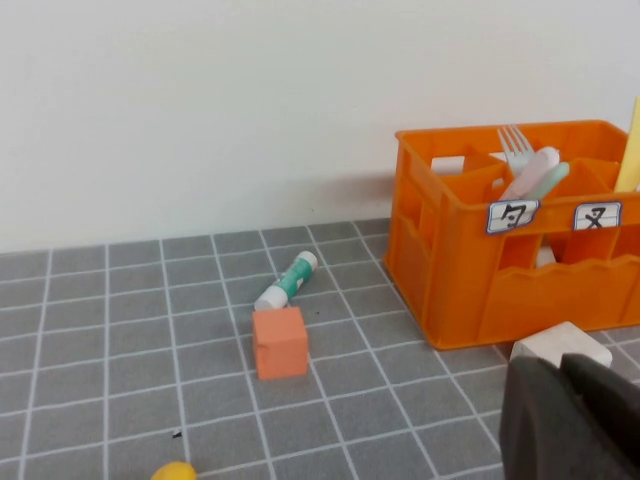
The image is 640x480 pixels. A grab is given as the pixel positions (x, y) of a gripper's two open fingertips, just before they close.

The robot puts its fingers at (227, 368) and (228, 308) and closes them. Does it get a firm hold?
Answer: No

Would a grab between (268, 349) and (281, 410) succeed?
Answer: No

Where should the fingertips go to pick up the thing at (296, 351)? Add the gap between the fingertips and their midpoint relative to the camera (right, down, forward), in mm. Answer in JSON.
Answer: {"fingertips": [[240, 357], [316, 348]], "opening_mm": 58, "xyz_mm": [-28, 80, 460]}

